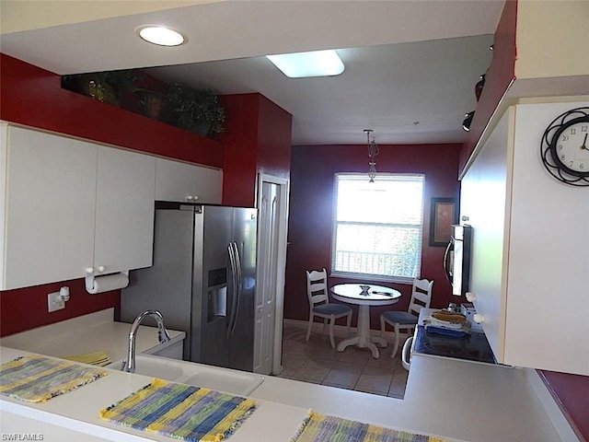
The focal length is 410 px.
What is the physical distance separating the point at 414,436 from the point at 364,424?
14 centimetres

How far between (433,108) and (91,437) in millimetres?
3442

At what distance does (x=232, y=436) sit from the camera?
3.76 ft

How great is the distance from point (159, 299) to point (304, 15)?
205 cm

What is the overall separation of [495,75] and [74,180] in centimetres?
191

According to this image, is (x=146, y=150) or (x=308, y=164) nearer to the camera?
(x=146, y=150)

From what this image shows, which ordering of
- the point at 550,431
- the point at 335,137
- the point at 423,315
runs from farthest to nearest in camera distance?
the point at 335,137 > the point at 423,315 > the point at 550,431

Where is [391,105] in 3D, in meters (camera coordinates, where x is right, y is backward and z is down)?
(0.86, -3.61, -1.02)

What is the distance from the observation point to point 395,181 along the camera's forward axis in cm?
558

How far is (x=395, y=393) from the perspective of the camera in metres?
3.85

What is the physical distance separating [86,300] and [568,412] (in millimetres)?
2534

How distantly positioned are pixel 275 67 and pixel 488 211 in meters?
1.94

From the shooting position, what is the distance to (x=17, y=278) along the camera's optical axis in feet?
5.96

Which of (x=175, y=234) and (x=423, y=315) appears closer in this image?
(x=175, y=234)

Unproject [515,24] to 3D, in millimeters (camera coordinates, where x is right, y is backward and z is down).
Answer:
(506, -936, -449)

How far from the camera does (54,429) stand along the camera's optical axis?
142 centimetres

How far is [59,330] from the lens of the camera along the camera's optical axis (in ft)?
7.77

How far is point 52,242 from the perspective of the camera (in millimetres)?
1972

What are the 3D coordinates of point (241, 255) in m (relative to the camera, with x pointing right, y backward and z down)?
(-0.40, -3.06, 0.26)

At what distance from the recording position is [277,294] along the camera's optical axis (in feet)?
13.2

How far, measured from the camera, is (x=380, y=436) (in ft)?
3.82

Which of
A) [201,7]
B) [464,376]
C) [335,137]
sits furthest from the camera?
[335,137]

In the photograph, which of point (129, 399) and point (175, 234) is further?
point (175, 234)
